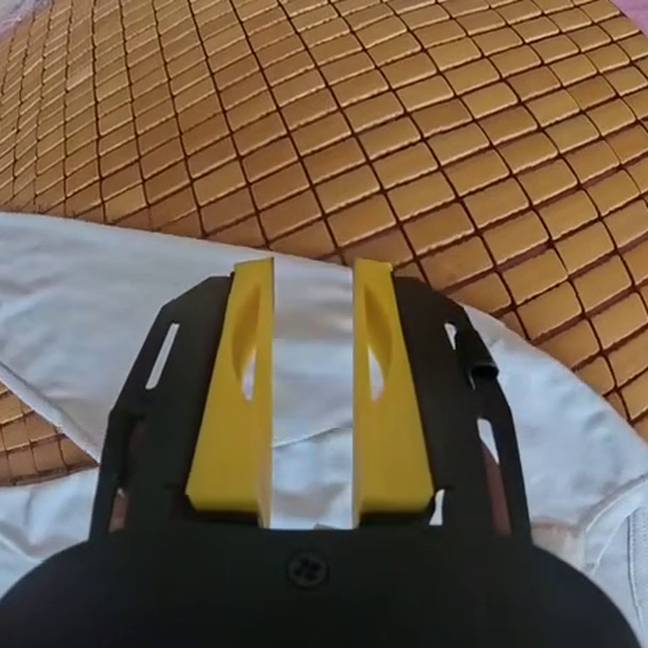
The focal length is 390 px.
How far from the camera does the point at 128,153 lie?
10.35 inches

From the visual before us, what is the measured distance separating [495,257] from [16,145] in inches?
17.72

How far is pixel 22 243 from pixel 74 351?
0.119 metres

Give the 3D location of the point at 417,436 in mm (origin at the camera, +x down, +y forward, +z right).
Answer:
(21, 71, 17)

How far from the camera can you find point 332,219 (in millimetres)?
224

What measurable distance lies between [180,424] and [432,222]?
18.5 centimetres

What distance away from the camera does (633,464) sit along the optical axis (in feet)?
0.563

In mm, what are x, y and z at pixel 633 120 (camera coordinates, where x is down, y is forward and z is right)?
(-129, 195, 215)

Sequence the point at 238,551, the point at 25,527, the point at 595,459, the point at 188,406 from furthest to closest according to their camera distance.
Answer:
the point at 25,527
the point at 595,459
the point at 188,406
the point at 238,551

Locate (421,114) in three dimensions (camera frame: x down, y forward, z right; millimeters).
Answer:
(-131, 223, 64)

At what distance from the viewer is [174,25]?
0.278 m

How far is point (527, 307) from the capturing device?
198 mm

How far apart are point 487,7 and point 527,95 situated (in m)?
0.093

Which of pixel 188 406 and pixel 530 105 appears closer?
pixel 188 406

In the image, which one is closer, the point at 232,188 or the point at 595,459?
the point at 595,459

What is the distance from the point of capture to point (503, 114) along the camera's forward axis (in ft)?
0.698

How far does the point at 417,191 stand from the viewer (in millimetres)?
217

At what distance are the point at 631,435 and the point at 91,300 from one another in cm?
34.6

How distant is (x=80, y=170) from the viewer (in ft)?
0.886

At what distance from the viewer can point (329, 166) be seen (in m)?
0.230

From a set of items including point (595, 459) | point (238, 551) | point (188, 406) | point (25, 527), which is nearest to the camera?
point (238, 551)

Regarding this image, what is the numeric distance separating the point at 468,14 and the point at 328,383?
0.938ft
